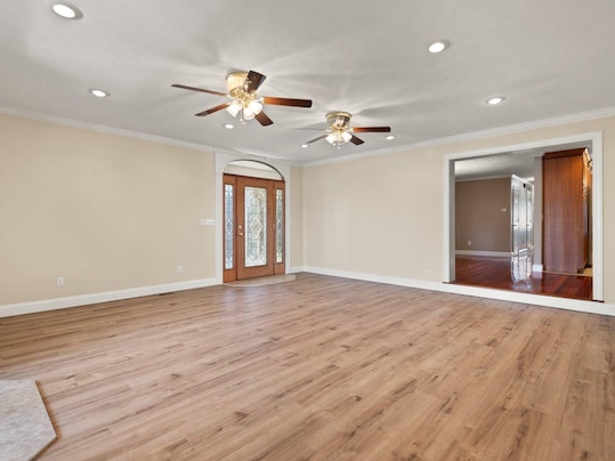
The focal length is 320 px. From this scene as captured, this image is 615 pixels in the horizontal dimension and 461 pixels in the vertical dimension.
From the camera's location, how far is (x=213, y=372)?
2.60 meters

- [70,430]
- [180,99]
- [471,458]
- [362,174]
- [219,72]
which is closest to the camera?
[471,458]

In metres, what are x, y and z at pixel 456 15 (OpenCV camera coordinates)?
(1.06, -1.52, 2.19)

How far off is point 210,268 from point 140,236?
1.43 metres

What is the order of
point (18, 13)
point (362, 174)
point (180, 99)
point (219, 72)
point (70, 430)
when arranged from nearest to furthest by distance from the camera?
point (70, 430) < point (18, 13) < point (219, 72) < point (180, 99) < point (362, 174)

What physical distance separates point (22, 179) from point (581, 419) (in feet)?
20.3

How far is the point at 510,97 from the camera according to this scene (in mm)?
3632

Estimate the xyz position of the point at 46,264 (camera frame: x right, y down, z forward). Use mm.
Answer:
(-3584, 460, 4425)

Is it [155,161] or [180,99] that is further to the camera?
[155,161]

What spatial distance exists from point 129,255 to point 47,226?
1.12 meters

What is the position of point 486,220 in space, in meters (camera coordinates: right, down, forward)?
(6.03, -0.33, 10.45)

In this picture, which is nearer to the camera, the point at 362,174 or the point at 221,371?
the point at 221,371

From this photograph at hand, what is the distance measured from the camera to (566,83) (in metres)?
3.25

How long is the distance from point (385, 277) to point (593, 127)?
12.8 ft

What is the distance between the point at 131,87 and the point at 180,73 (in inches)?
28.9

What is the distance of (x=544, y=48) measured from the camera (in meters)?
2.59

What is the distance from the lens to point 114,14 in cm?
223

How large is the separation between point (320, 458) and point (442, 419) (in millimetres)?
822

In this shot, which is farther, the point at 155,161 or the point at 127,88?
the point at 155,161

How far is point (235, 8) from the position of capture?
2149 millimetres

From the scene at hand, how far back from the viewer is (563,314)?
13.4 ft

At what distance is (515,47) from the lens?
2581 millimetres

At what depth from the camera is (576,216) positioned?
660 cm
